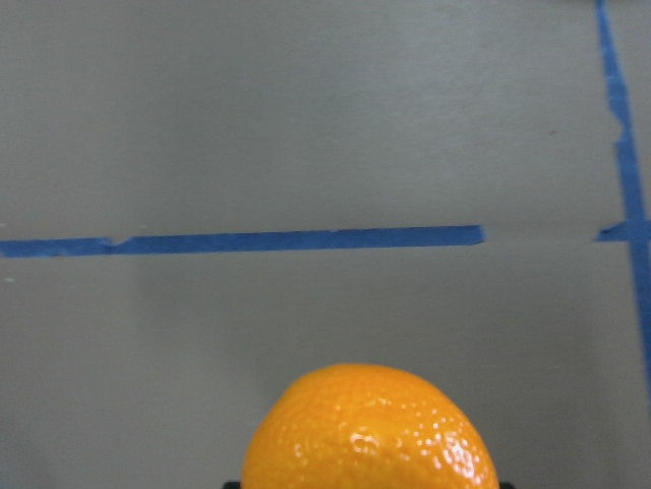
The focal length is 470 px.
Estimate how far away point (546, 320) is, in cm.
22.6
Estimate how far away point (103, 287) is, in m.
0.254
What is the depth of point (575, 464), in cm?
21.5
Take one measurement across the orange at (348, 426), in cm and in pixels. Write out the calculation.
Actual size ≈ 7.6 cm
Endpoints: (259, 426), (472, 426)
Size in pixels = 472 − 259 = 213 px
